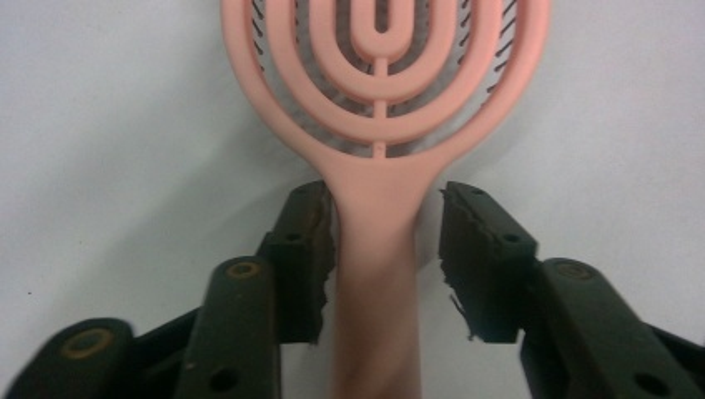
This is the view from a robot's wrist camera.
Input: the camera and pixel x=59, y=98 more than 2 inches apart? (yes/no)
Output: yes
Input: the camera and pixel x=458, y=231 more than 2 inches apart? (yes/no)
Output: yes
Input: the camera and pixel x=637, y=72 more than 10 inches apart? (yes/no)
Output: no
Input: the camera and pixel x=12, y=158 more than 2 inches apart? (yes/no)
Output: yes
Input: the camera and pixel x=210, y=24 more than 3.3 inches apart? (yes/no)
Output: yes
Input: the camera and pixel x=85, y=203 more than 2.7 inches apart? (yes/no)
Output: yes
